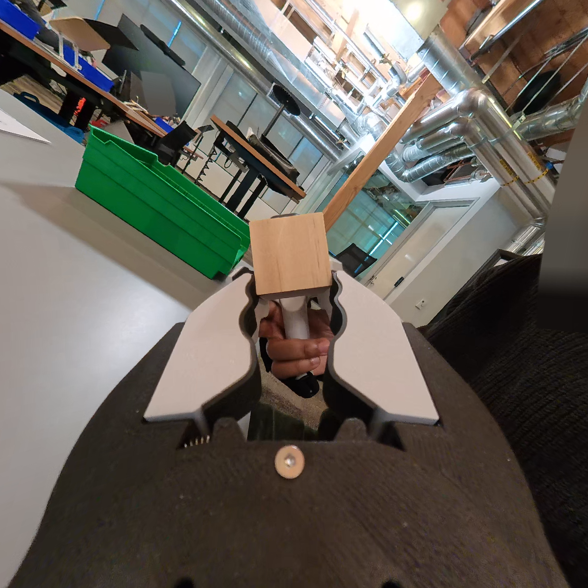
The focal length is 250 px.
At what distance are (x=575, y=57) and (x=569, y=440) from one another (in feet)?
11.50

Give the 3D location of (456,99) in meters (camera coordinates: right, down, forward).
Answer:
(1.371, -1.643, 2.086)

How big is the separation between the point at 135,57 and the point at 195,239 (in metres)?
6.55

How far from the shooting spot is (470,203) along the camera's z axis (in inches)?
121.06

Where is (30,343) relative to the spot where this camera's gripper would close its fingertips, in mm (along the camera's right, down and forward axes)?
(-188, 45, 33)

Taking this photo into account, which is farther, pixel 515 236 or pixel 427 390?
pixel 515 236

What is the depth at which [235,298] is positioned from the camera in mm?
106

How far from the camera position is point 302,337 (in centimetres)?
24.9

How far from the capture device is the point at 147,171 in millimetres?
395

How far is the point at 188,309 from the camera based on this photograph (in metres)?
0.34

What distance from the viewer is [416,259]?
3.48 m

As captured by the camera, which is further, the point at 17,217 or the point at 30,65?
the point at 30,65

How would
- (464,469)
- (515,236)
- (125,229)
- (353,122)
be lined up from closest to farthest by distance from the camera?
(464,469), (125,229), (515,236), (353,122)

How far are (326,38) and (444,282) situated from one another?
386.5 cm

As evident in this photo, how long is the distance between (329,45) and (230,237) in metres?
4.87

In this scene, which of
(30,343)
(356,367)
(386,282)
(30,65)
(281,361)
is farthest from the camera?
(386,282)

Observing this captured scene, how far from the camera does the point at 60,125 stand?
7.050 ft

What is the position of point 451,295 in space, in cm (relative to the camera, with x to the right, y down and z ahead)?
(194.2, 1.7, 303.5)

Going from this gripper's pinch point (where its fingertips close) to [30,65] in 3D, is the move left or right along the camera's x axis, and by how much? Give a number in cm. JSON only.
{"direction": "left", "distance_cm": 168.3}

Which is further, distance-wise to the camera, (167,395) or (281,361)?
(281,361)

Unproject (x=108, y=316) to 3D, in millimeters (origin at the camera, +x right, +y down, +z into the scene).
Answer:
(-181, 22, 241)

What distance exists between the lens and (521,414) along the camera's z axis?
21.4 cm

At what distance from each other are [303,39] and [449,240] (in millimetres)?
3677

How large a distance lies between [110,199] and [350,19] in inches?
161.06

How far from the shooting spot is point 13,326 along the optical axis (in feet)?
0.58

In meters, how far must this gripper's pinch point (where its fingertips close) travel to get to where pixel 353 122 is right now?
4.99

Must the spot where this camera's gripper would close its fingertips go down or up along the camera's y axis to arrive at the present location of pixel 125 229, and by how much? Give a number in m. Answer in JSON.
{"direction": "up", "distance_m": 0.097}
